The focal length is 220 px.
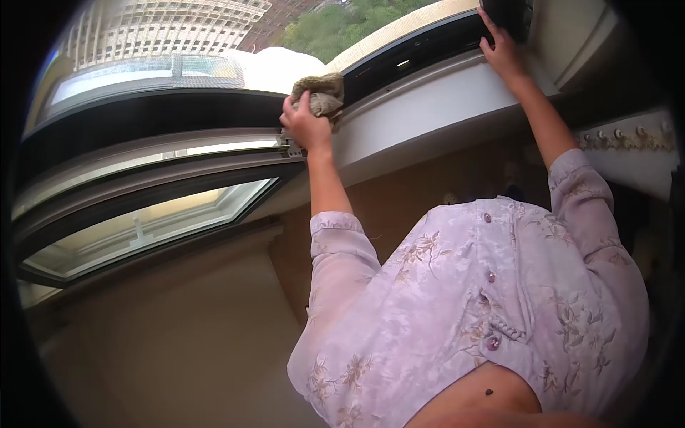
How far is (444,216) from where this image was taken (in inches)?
10.23

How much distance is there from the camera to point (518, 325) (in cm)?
12.5

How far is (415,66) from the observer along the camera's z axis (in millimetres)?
359

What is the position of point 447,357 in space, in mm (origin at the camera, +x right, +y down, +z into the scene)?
(79, 106, 138)

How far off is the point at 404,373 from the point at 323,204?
0.31m

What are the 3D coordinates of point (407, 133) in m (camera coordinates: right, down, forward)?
(0.128, -0.190, 0.431)

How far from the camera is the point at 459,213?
250 mm

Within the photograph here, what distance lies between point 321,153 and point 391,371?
35.1 centimetres

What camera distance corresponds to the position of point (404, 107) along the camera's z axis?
1.352 ft

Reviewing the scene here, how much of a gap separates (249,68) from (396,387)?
214.2cm

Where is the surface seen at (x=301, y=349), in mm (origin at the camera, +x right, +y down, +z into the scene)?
(-48, 134, 203)

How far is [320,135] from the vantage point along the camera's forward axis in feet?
1.24

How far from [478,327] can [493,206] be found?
154 millimetres

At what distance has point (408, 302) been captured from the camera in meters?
0.20

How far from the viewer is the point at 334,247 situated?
14.69 inches

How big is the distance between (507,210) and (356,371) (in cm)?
24.6

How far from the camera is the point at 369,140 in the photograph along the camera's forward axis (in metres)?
0.48
